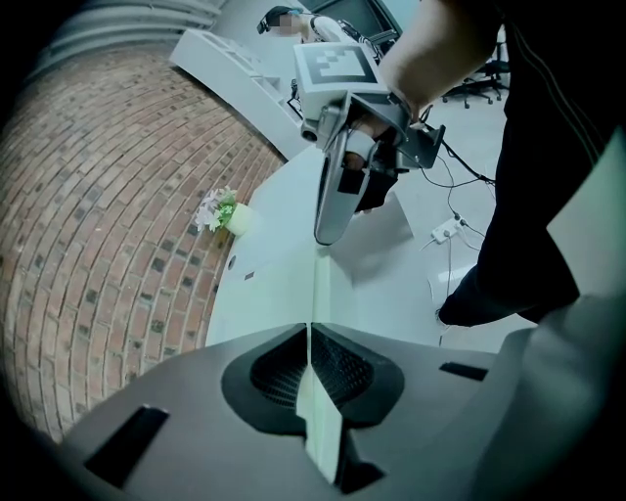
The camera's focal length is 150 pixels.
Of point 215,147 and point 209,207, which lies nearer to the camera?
It looks like point 209,207 is nearer.
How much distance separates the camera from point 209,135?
Point 209,135 sits about 63.4 centimetres away.
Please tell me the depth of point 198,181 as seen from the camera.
Maybe 55.1 centimetres.
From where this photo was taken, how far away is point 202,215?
That's 45.0 centimetres.
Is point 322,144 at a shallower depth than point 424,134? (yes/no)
no
